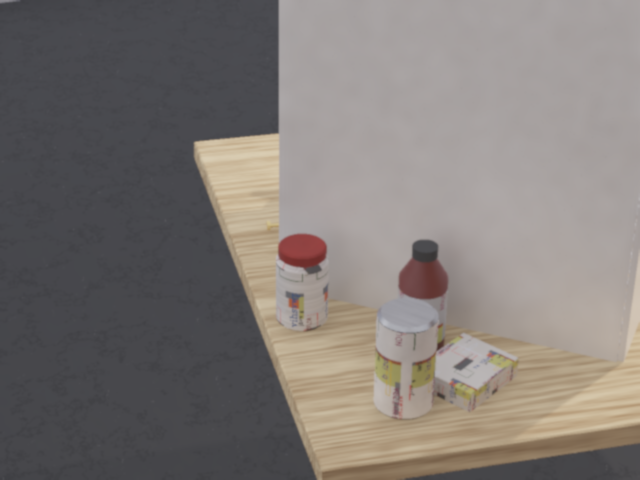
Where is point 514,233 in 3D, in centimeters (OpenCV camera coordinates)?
(22.2, -0.7, 173.1)

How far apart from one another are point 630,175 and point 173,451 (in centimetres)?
130.8

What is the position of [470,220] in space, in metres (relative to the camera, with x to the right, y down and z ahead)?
(0.173, -0.022, 1.744)

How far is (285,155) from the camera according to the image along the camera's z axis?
1.795 meters

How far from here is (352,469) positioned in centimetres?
159.6

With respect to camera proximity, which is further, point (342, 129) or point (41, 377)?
point (41, 377)

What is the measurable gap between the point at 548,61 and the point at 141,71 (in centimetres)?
263.1

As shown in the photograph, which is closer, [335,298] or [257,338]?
[335,298]

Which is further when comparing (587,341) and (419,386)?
(587,341)

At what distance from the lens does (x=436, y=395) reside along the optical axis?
1.699m

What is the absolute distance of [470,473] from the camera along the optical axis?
8.772ft

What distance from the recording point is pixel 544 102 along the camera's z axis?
1639mm

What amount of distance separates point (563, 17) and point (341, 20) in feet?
0.822

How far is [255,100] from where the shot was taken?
3.980 metres

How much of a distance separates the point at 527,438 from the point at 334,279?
34.3 centimetres

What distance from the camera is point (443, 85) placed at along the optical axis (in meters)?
1.674

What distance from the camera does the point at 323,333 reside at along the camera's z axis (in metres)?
1.805
